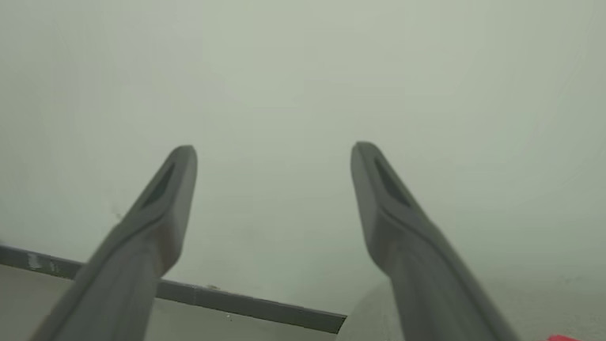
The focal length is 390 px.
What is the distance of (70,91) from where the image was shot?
2.204 ft

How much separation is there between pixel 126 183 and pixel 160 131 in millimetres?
140

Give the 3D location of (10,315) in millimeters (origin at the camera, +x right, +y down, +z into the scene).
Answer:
(-593, 296, 716)

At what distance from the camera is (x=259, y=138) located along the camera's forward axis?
2.240ft

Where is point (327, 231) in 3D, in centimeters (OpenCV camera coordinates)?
(4.3, 11.5, 74.7)

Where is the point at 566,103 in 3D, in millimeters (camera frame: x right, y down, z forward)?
(383, -99, 620)

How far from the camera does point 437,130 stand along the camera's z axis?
653 millimetres

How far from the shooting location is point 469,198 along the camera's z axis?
697mm

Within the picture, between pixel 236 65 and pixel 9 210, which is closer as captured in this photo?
pixel 236 65

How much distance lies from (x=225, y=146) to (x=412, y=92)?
1.057 ft

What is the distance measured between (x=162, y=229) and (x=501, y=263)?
2.548ft

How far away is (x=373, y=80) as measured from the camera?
0.63m

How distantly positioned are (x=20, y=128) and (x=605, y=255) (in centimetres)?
109.5

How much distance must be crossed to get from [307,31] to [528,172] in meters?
0.42

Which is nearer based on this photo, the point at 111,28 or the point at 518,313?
the point at 518,313

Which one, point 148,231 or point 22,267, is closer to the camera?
point 148,231

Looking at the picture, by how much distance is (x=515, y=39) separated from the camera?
59.0 cm

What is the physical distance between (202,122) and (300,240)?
291 millimetres

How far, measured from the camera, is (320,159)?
0.69 meters

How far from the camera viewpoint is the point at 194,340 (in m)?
0.76

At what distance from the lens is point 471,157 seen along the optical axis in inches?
26.29

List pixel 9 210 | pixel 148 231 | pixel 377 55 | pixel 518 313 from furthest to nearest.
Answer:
pixel 9 210
pixel 377 55
pixel 518 313
pixel 148 231

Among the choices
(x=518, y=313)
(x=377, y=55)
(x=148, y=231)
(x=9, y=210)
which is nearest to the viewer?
(x=148, y=231)
